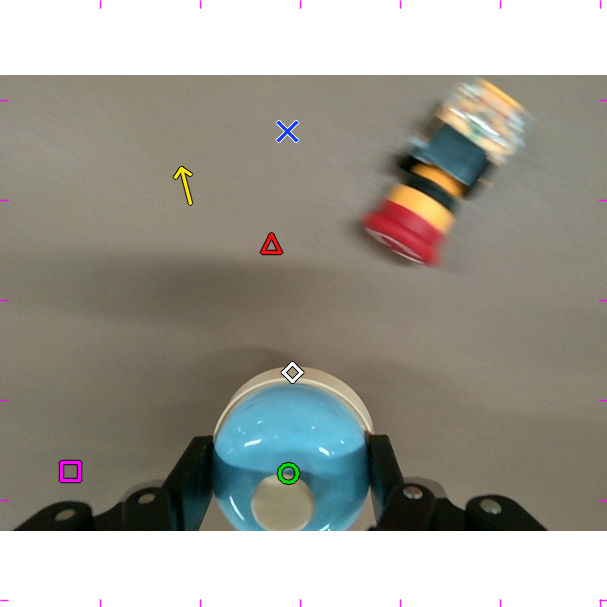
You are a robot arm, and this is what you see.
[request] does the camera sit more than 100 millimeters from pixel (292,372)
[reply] yes
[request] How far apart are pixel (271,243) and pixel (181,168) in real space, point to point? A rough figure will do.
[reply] 58 millimeters
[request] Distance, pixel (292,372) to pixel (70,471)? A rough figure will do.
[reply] 167 millimeters
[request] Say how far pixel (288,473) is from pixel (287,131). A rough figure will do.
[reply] 154 millimeters
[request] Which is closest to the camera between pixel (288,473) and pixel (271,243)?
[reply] pixel (288,473)
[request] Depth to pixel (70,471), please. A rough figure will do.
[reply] 237 millimeters
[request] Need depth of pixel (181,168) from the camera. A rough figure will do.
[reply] 205 millimeters
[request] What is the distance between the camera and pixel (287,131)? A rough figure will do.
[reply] 199 millimeters
